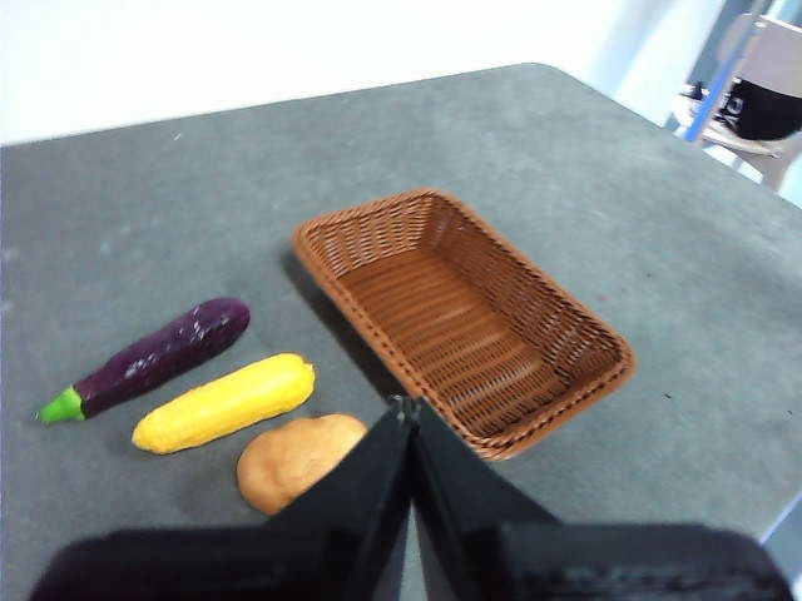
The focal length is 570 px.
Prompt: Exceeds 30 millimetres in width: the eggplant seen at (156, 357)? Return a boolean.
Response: True

